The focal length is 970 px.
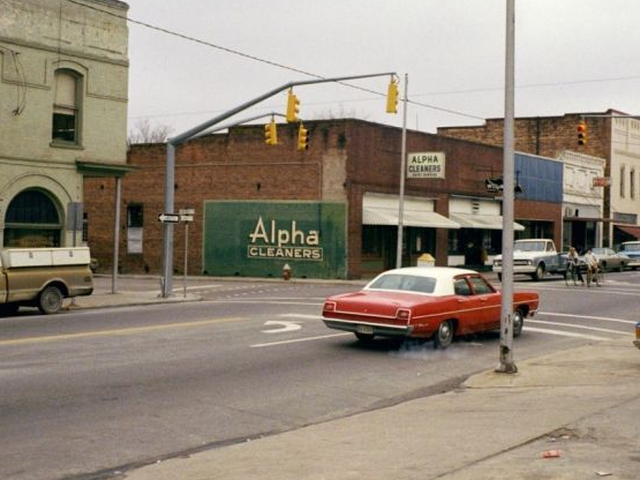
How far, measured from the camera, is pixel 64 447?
967cm

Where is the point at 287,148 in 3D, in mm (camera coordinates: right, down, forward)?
(-1568, -4472, 47175)

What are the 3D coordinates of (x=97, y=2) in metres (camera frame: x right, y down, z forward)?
(-6.95, -7.41, 30.43)

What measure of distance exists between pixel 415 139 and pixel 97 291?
66.9ft

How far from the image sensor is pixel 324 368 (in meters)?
15.2

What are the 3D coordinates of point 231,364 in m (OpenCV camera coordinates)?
(-1.40, 1.96, 15.37)

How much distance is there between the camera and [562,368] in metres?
15.4

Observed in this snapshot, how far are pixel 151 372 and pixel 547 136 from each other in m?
61.5

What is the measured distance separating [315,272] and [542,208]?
20941mm

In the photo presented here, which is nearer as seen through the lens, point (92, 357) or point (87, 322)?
point (92, 357)

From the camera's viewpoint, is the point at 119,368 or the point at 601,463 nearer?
the point at 601,463

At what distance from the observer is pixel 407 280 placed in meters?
18.0

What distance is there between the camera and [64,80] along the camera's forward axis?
98.2ft

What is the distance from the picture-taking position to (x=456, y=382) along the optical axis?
1452 cm

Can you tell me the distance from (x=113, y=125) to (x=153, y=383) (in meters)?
19.4

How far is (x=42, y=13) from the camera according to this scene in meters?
28.8

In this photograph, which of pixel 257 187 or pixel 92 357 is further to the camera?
pixel 257 187

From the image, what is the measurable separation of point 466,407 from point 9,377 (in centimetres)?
624

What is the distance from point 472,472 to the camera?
26.5 feet

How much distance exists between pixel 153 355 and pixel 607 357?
7.80 m

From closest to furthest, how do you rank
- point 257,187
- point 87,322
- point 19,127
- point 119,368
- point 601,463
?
point 601,463 → point 119,368 → point 87,322 → point 19,127 → point 257,187

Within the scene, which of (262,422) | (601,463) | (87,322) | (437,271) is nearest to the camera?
(601,463)

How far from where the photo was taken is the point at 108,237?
54.1 metres
